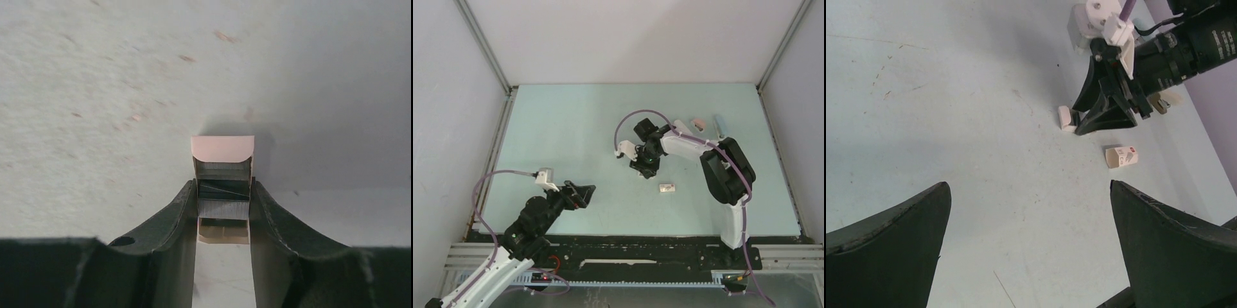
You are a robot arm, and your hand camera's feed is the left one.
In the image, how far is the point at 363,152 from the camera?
13.3 centimetres

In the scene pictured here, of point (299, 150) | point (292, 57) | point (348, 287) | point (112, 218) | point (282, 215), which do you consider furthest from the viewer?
point (112, 218)

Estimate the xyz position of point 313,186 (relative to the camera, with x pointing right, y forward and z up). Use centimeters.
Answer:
(5.9, 14.6, -1.7)

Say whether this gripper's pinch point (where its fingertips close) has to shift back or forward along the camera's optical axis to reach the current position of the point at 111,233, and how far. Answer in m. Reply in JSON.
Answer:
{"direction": "forward", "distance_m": 0.032}

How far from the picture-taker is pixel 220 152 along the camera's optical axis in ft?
0.403

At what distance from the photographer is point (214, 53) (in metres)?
0.119

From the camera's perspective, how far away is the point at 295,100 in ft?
0.408

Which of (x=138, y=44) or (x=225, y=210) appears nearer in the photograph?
(x=138, y=44)

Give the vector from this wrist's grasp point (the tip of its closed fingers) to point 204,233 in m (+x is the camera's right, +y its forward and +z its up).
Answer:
(-0.011, 0.003, -0.026)

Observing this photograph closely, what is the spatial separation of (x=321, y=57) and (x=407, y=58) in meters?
0.036

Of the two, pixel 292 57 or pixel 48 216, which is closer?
pixel 292 57

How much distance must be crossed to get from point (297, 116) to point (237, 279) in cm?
12.5

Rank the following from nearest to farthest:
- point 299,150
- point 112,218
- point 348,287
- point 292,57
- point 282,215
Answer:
point 348,287, point 282,215, point 292,57, point 299,150, point 112,218

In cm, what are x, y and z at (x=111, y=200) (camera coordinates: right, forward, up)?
(-5.5, 16.7, -2.7)

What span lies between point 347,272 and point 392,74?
11.5 cm

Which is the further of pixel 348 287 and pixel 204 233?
pixel 204 233

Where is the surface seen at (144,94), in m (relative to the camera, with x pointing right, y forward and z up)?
(-0.028, 0.132, 0.028)

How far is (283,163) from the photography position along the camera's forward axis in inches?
5.57

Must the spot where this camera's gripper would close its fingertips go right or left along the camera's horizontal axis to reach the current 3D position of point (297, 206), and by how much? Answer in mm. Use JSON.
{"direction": "right", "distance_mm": 42}

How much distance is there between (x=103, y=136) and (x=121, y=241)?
0.086 meters

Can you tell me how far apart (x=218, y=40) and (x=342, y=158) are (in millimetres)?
84

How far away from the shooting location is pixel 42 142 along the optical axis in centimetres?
15.2

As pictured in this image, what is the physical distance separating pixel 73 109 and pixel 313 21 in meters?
0.117

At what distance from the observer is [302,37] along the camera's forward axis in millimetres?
111

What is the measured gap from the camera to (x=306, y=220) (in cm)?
15.9

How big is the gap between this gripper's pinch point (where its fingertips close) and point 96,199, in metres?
0.077

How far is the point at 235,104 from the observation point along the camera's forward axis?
0.129 metres
